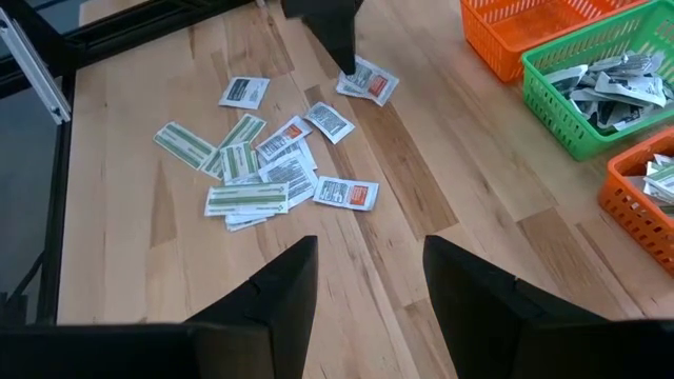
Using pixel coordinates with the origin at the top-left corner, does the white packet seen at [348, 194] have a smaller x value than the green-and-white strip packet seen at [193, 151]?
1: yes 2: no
2
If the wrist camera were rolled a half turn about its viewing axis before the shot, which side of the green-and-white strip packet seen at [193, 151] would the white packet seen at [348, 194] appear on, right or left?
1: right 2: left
2
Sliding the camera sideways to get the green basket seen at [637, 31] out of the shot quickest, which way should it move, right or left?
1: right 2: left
2
